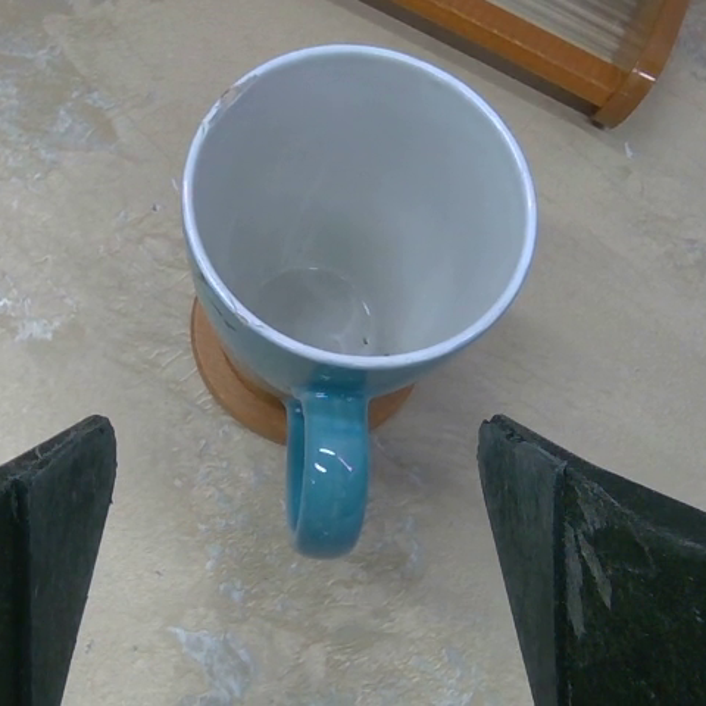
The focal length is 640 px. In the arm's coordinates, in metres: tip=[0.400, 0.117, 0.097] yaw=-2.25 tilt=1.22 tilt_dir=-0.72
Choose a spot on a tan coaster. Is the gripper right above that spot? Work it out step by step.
Tan coaster: at (258, 411)
Going straight down, the gripper lands at: (295, 430)
Offset right in the image: about -0.007 m
Offset up in the image: about 0.024 m
Image right, in the arm's axes = (cos(yaw), sin(yaw)) = (cos(-2.25), sin(-2.25)) = (-0.628, -0.778)
Image up, in the arm's axes = (-sin(yaw), cos(yaw)) = (0.778, -0.628)
Move = offset right * image right + offset up * image up = -0.007 * (-0.628, -0.778) + 0.024 * (0.778, -0.628) = (0.023, -0.010) m
Target = tip + move = (0.400, 0.117) + (0.023, -0.010) = (0.423, 0.107) m
Distance to move = sqrt(0.023^2 + (-0.010)^2) = 0.025 m
Lined up (within 0.02 m)? 0.025 >= 0.02, so no
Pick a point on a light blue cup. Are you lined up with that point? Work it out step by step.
Light blue cup: at (362, 214)
Going straight down, the gripper lands at: (295, 430)
Offset right in the image: about 0.024 m
Offset up in the image: about 0.076 m
Image right, in the arm's axes = (cos(yaw), sin(yaw)) = (cos(-2.25), sin(-2.25)) = (-0.628, -0.778)
Image up, in the arm's axes = (-sin(yaw), cos(yaw)) = (0.778, -0.628)
Move = offset right * image right + offset up * image up = 0.024 * (-0.628, -0.778) + 0.076 * (0.778, -0.628) = (0.044, -0.066) m
Target = tip + move = (0.400, 0.117) + (0.044, -0.066) = (0.444, 0.051) m
Distance to move = sqrt(0.044^2 + (-0.066)^2) = 0.079 m
Lined up (within 0.02 m)? 0.079 >= 0.02, so no
